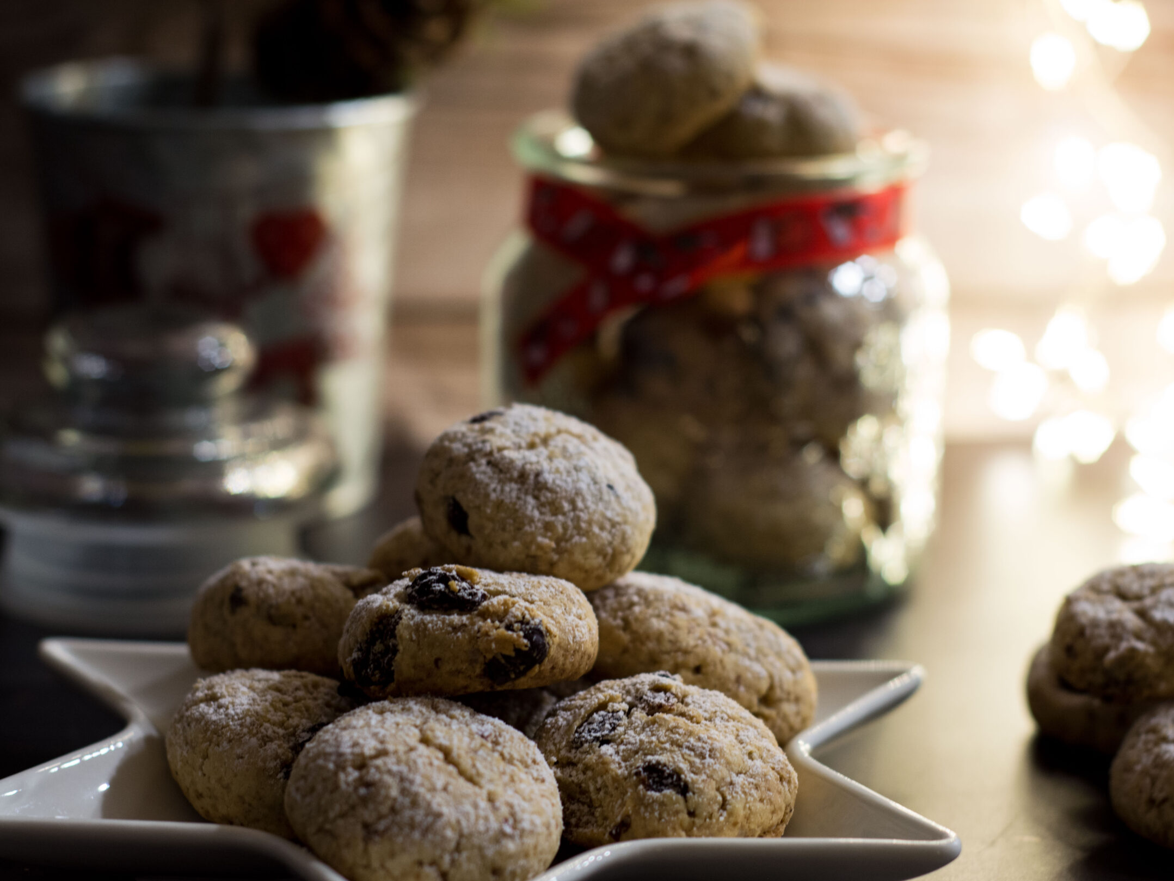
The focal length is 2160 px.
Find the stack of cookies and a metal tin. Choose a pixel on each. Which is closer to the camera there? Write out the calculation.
Stack of cookies: pixel (489, 683), depth ≈ 39.7 cm
Metal tin: pixel (235, 226), depth ≈ 59.6 cm
Compare the depths: 39.7 < 59.6
Answer: stack of cookies
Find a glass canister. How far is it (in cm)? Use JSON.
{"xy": [737, 355], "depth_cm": 52.6}
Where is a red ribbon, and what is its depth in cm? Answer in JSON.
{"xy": [686, 252], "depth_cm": 52.8}
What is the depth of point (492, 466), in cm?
42.4
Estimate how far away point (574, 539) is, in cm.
42.0
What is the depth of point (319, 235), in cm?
60.7
